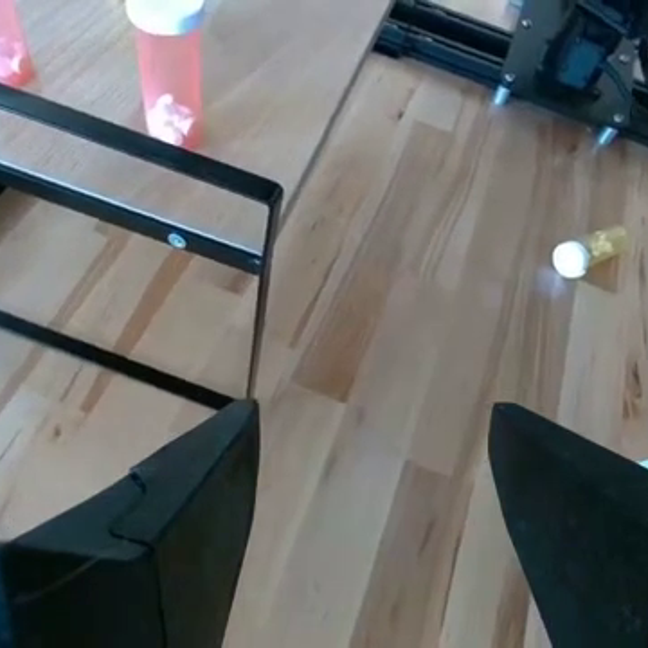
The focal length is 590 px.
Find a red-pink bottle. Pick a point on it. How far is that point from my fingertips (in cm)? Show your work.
Where the fingertips would meet: pixel (387, 430), depth ~ 11.0 cm
Red-pink bottle: pixel (159, 56), depth ~ 21.2 cm
Forward = object depth - fingertip depth = 21.2 - 11.0 = 10.2 cm
Right of the fingertips ~ -7.4 cm
Down from the fingertips ~ -11.8 cm
Straight-line distance = sqrt(forward**2 + right**2 + down**2) = sqrt(10.2**2 + (-7.4)**2 + (-11.8)**2) = 17.3 cm
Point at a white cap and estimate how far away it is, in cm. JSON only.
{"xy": [571, 254], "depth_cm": 43.7}
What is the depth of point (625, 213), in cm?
49.9
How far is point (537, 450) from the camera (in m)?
0.09
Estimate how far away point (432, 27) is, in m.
0.58
